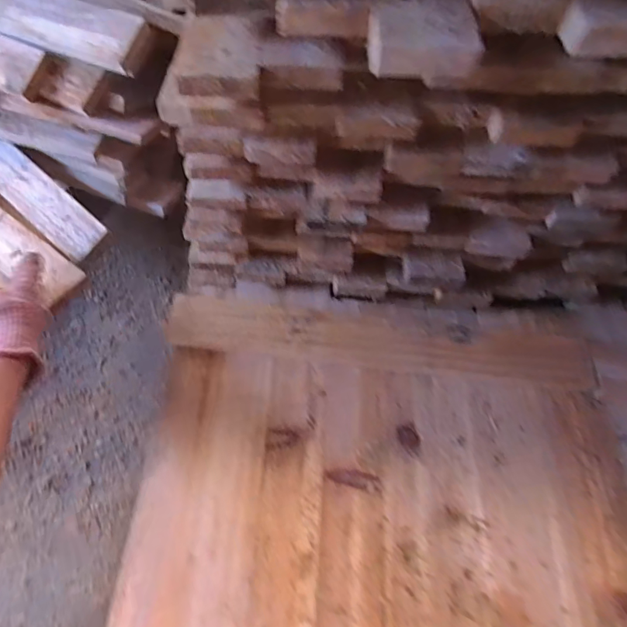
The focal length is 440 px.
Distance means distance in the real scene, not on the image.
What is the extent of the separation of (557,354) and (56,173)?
2.281 ft

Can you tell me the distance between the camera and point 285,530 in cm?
43.5

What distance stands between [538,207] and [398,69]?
0.259 meters

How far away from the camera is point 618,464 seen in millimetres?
497

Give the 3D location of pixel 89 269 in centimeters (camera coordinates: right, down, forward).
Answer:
(-42.5, -8.3, 78.1)

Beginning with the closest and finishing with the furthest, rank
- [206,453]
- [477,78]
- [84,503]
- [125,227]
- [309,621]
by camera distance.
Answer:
[477,78], [309,621], [206,453], [84,503], [125,227]

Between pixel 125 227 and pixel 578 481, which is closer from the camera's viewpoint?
pixel 578 481

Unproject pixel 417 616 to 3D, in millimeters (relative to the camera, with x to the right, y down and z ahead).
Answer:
(88, 269, 413)

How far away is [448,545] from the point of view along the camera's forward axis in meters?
0.442

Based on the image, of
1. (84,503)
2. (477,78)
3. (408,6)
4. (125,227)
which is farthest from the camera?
(125,227)

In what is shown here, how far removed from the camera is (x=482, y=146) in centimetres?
39.7

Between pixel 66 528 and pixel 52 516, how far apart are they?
0.027 metres

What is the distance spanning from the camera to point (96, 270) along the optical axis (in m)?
0.783

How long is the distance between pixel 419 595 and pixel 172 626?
22.3 cm

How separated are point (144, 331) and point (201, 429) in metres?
0.330

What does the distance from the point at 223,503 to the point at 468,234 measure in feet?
1.245

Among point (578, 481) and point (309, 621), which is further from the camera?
point (578, 481)

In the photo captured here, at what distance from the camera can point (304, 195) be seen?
46.5 centimetres

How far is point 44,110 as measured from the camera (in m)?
0.523

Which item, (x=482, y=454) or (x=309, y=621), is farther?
(x=482, y=454)

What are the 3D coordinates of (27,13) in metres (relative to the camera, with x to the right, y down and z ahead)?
(-0.354, -0.370, 0.497)

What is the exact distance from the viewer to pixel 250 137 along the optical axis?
1.264ft

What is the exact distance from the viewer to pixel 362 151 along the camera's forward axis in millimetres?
425
